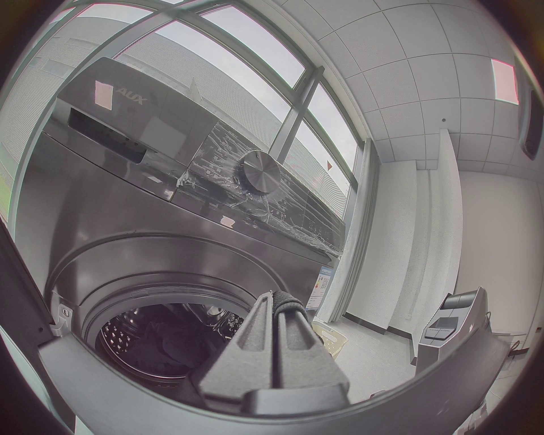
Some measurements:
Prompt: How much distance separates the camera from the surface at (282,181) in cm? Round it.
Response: 22 centimeters

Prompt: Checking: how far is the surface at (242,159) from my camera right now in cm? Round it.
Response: 18 centimeters

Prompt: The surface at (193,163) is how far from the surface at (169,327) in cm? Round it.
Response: 44 centimeters

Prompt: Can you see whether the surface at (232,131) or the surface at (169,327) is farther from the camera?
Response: The surface at (169,327)

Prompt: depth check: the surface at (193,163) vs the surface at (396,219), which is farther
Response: The surface at (396,219)

